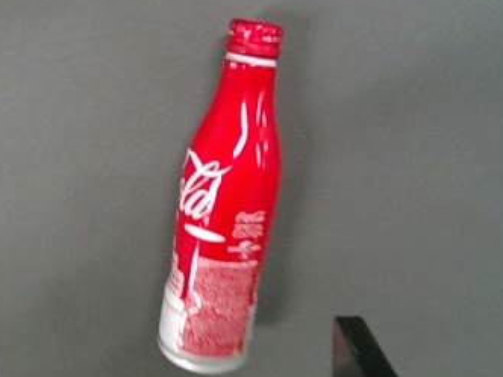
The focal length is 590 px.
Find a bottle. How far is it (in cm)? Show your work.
Location: (234, 164)
Opposite edges: (198, 371), (257, 21)
Apparent size = √((257 - 198)² + (371 - 21)²) = 355 px
True size ≈ 18.4 cm
Depth = focal length · true size / apparent size = 590 · 18.4 / 355 = 30.6 cm
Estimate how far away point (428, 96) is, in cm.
32.4
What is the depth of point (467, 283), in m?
0.343
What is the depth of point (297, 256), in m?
0.344
